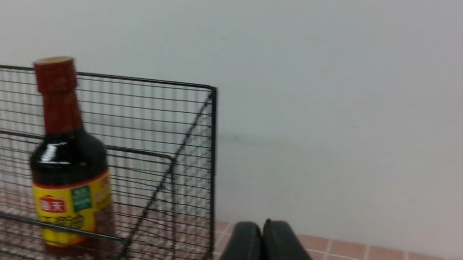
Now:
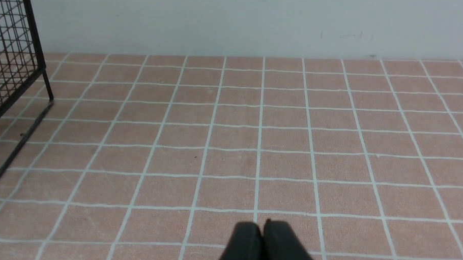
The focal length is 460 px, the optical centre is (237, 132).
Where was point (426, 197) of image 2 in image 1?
out of view
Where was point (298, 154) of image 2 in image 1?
out of view
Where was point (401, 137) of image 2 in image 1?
out of view
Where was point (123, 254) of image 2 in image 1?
out of view
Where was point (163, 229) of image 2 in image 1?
out of view
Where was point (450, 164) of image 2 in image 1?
out of view
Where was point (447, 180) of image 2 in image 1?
out of view
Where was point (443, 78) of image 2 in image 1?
out of view
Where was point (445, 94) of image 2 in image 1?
out of view
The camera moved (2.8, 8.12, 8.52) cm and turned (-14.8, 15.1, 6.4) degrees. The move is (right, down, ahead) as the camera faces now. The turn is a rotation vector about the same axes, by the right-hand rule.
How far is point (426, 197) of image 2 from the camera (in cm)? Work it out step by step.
In image 1: out of view, so can't triangulate
Depth ~ 42.4 cm
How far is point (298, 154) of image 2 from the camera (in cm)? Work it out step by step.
In image 1: out of view, so can't triangulate
Depth ~ 47.6 cm
